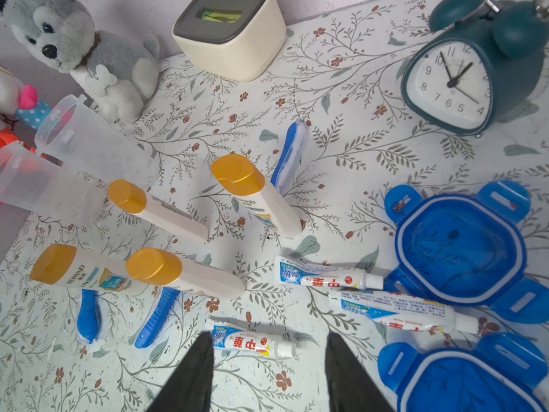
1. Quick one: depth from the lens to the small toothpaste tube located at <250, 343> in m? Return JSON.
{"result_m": 0.232}
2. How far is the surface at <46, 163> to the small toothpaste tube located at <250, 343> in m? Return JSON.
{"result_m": 0.396}
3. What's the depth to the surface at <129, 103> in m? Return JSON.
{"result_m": 0.488}
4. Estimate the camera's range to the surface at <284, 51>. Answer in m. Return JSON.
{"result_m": 0.404}
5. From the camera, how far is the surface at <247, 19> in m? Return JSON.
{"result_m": 0.347}
